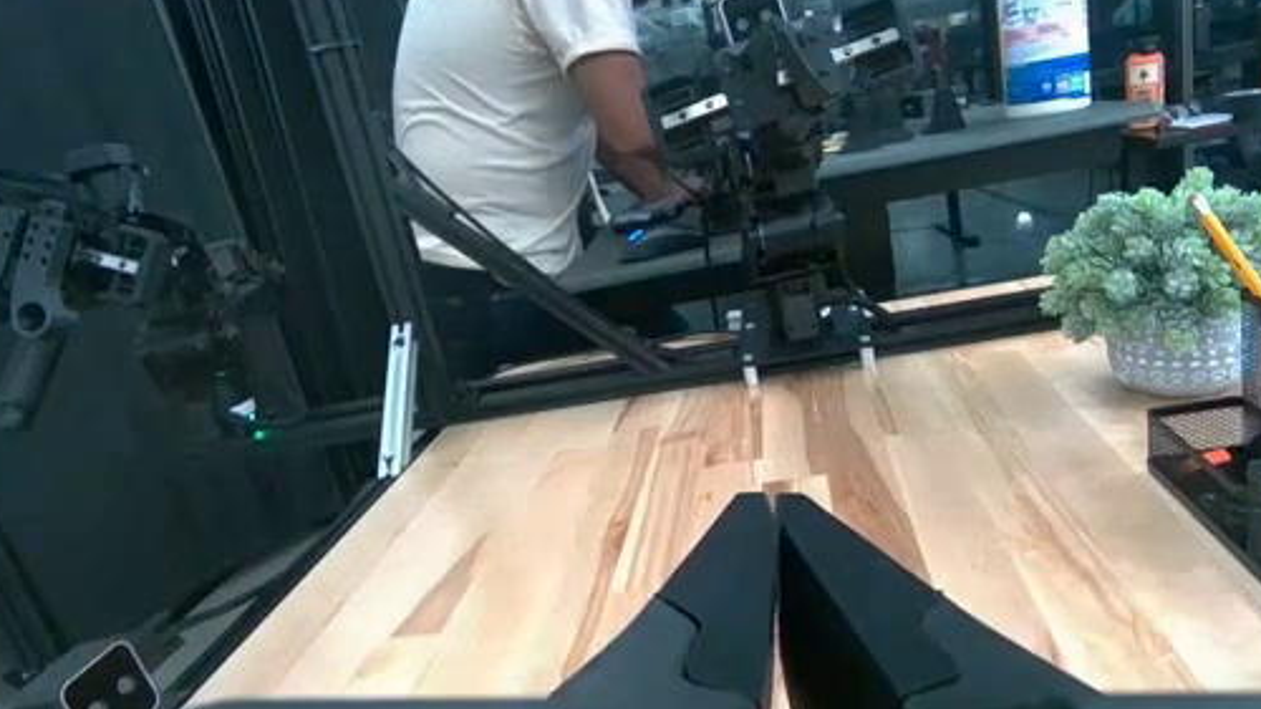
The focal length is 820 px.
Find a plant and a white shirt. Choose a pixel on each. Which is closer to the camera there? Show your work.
Plant: at (1146, 283), depth ≈ 50.3 cm
White shirt: at (482, 13), depth ≈ 106.3 cm
Comparison: 50.3 < 106.3
Answer: plant
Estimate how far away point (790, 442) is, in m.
0.60
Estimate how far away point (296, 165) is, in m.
2.58
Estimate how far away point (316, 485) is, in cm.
243.8
